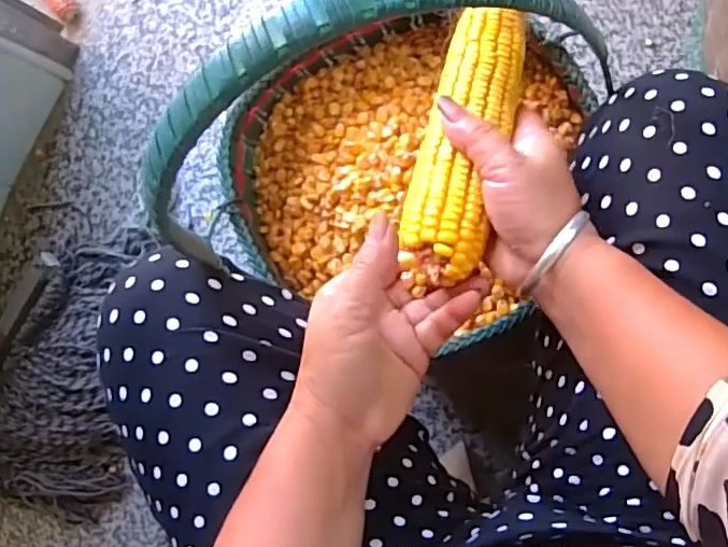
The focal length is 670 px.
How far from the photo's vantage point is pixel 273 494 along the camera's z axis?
0.315 metres

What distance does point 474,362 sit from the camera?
725 millimetres

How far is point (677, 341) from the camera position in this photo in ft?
0.923

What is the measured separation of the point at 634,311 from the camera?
0.968 ft

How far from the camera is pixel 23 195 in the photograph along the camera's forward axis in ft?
2.656

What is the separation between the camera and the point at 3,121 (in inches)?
28.06

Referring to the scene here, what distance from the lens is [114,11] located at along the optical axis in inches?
31.58

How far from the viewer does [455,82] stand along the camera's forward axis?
37.6cm

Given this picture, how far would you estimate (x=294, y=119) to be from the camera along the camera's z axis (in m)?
0.560
